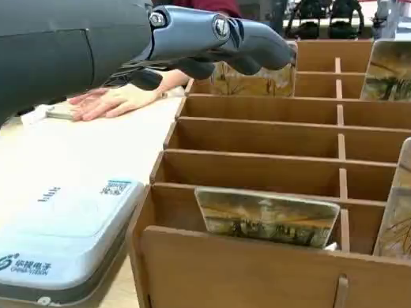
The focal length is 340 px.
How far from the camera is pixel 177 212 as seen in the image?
0.573ft

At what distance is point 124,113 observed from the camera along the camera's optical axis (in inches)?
21.80

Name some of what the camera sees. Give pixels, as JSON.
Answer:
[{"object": "box", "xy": [339, 291]}]

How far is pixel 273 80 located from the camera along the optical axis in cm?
20.1

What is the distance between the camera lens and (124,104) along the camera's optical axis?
0.55 m

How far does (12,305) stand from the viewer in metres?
0.20

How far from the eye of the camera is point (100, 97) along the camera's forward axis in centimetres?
54.7

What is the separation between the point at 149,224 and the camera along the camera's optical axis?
0.17 m

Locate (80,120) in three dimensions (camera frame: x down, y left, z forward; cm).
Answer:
(-5.2, 19.6, 53.1)

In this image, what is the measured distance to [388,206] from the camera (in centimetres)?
14.2

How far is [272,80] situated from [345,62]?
0.209 ft

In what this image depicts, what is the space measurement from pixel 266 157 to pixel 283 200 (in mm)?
59

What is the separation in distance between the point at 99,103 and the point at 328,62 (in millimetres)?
397

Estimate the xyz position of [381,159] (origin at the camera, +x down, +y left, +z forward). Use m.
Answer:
(0.003, -0.094, 0.180)
